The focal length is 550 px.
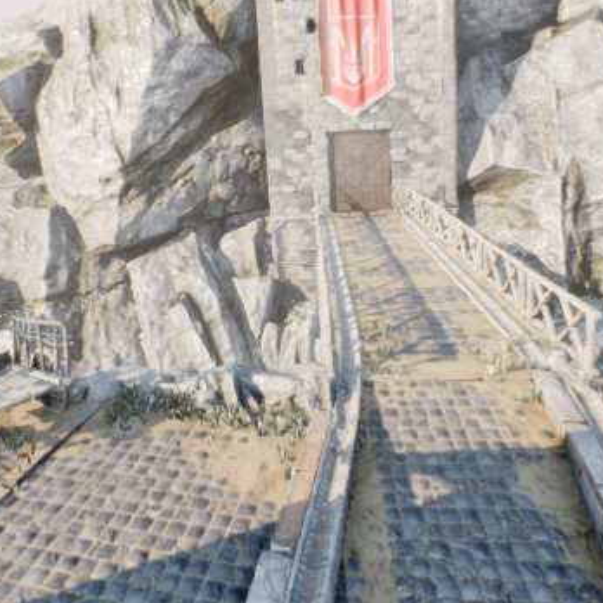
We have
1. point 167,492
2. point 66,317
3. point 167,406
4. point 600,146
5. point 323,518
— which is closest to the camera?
point 323,518

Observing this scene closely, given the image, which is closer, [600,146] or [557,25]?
[600,146]

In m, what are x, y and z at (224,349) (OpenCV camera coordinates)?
(-3.82, 2.13, 26.98)

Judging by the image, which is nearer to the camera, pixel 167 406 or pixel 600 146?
pixel 167 406

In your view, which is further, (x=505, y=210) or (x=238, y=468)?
(x=505, y=210)

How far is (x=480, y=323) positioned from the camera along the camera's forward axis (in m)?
12.9

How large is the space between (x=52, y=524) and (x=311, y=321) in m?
20.5

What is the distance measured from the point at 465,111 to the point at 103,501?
26.0m

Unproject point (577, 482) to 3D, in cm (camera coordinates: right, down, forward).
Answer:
(363, 233, 842)

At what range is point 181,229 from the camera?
28773 millimetres

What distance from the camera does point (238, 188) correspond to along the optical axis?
1124 inches

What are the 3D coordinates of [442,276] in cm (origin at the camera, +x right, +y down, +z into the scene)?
(391, -84, 1638)

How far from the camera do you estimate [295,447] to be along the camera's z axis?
8.66 metres

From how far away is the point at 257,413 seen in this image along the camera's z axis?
9630 millimetres

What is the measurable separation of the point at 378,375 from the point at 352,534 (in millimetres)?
3368

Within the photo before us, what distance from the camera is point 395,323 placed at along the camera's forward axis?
42.8 ft

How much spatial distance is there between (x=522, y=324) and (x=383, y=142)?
1630cm

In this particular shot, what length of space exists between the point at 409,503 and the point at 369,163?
21221 millimetres

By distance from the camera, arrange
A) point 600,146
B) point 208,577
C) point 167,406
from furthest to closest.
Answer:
point 600,146
point 167,406
point 208,577

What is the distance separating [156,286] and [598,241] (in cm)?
2014

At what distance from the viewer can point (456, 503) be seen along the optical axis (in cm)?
821

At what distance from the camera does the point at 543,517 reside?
8011mm

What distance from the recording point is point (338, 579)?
7257mm
